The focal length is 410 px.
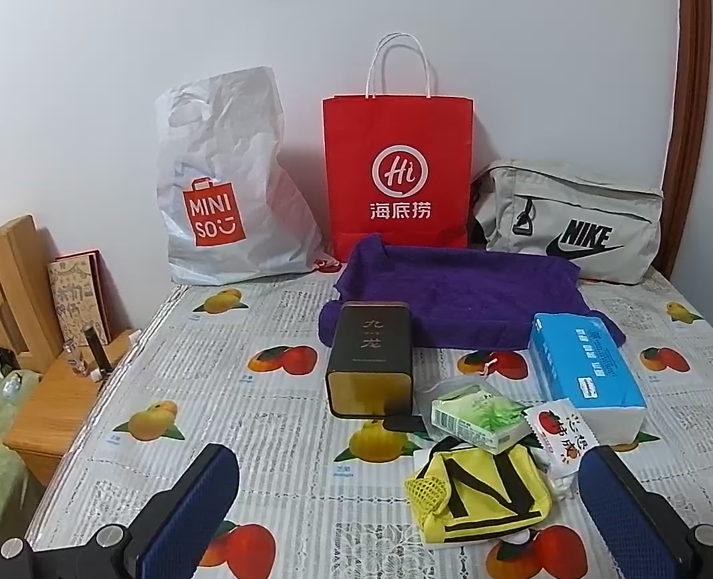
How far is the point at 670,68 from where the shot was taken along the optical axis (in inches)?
22.80

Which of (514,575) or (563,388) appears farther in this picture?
(563,388)

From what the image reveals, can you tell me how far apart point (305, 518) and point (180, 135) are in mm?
493

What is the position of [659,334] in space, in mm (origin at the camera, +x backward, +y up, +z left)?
(-477, -57, -442)

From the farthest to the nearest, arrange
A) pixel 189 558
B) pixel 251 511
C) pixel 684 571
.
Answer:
pixel 251 511
pixel 189 558
pixel 684 571

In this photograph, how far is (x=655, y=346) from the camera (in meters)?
0.451

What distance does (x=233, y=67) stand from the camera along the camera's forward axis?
640 mm

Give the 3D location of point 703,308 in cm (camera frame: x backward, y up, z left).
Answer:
(-63.3, -1.9, -72.7)

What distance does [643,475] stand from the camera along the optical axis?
283 mm

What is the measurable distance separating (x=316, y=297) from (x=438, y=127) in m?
0.316

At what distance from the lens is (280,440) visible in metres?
0.370

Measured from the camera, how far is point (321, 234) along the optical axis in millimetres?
729

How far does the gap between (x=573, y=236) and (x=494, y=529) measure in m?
0.515

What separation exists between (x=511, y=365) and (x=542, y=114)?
1.674 ft

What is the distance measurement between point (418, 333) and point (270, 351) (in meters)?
0.182

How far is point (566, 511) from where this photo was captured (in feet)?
0.889

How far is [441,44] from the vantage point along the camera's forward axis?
61.8 cm

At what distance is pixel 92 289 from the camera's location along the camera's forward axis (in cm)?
78.9

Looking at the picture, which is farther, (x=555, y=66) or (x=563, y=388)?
(x=555, y=66)

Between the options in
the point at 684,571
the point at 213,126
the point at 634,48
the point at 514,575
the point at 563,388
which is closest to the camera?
the point at 684,571

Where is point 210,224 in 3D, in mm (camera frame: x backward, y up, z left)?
(-568, 97, 215)

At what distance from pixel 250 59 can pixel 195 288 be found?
0.413 meters

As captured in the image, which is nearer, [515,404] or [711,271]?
[515,404]
